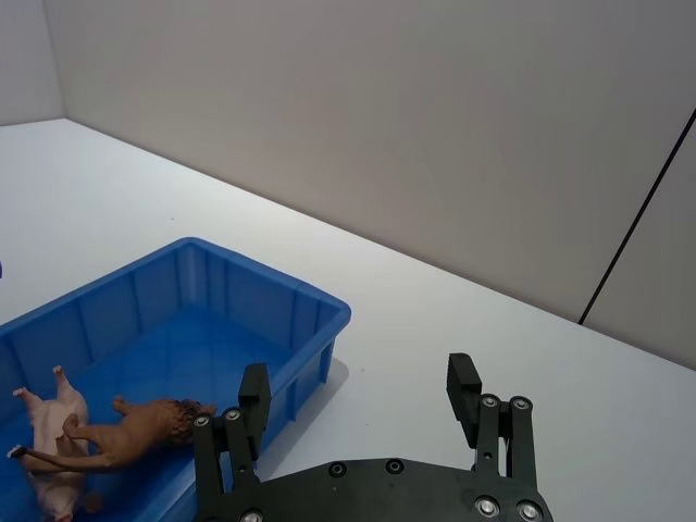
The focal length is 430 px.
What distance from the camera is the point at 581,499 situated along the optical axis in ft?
1.020

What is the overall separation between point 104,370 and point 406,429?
0.246 m

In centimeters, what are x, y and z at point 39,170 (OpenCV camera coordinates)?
(-46.3, -13.8, 64.1)

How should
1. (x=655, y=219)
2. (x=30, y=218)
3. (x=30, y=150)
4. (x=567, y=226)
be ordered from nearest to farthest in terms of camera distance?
1. (x=655, y=219)
2. (x=567, y=226)
3. (x=30, y=218)
4. (x=30, y=150)

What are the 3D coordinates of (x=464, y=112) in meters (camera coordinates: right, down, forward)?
(0.133, -0.167, 0.477)

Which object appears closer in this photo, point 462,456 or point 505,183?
point 462,456

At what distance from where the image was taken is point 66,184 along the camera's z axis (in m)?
0.613

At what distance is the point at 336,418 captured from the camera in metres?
0.341

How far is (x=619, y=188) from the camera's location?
432 millimetres

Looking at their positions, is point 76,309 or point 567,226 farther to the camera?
point 567,226

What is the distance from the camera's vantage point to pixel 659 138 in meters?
0.399

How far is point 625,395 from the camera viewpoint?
41.0cm

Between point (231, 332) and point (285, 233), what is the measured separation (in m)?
0.212

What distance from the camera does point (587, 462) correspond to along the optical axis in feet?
1.110

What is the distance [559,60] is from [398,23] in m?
0.175

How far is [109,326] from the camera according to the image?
344 mm

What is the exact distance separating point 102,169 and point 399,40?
0.497 metres
